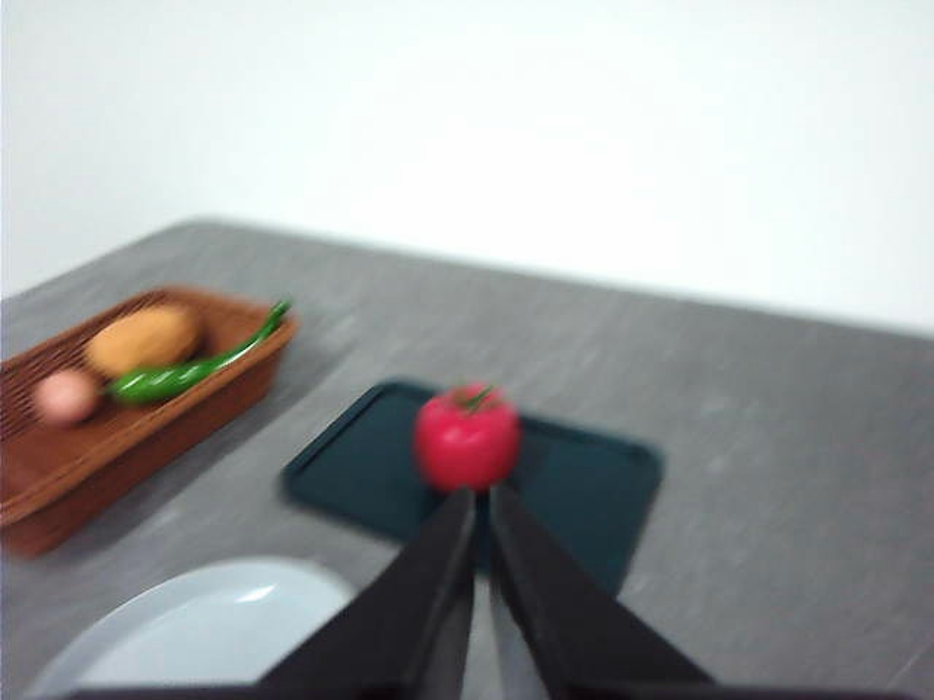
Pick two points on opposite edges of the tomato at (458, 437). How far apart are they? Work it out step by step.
Real size ≈ 7.6 cm
Edges: (413, 440), (519, 435)
Apparent size = √((519 − 413)² + (440 − 435)²) = 106 px
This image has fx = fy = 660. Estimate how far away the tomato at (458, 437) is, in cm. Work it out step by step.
Depth = focal length × real size / apparent size = 660 × 7.6 / 106 = 47.3 cm
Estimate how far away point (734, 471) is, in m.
0.505
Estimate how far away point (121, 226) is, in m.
1.096
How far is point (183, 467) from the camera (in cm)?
53.4
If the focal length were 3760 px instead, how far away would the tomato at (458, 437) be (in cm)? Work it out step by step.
Depth = focal length × real size / apparent size = 3760 × 7.6 / 106 = 269.6 cm
